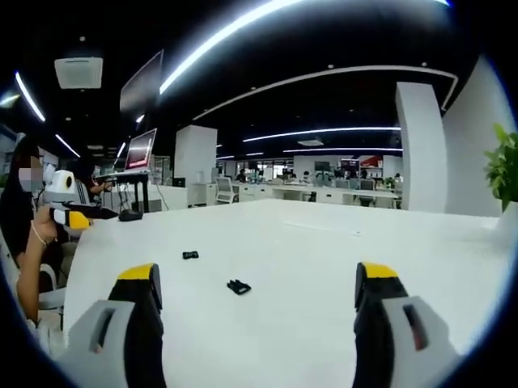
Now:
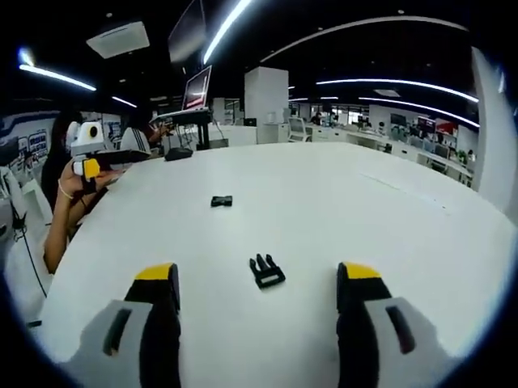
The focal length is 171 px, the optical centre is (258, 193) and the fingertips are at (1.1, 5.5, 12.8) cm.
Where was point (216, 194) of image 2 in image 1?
[184, 250]
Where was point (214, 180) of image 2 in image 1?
[174, 240]
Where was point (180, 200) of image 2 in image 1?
[155, 255]
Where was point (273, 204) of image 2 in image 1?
[228, 254]
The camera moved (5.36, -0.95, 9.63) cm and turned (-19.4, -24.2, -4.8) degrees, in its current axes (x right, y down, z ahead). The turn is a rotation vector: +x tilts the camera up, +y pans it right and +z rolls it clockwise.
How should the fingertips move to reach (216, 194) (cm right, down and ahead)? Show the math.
In image 1: (184, 250)
Lens distortion: too large to triangulate
Depth by eye ≈ 26.2 cm
Right of the camera ≈ -6.6 cm
Down from the camera ≈ 0.1 cm
Offset = (right, down, depth) − fingertips = (-6.6, 0.1, 26.2) − (1.1, 5.5, 12.8) = (-7.7, -5.4, 13.4) cm
Between the fingers? no
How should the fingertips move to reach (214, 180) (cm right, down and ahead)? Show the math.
In image 1: (174, 240)
Lens distortion: too large to triangulate
Depth by eye ≈ 32.1 cm
Right of the camera ≈ -8.5 cm
Down from the camera ≈ -2.5 cm
Offset = (right, down, depth) − fingertips = (-8.5, -2.5, 32.1) − (1.1, 5.5, 12.8) = (-9.6, -8.0, 19.3) cm
Between the fingers? no
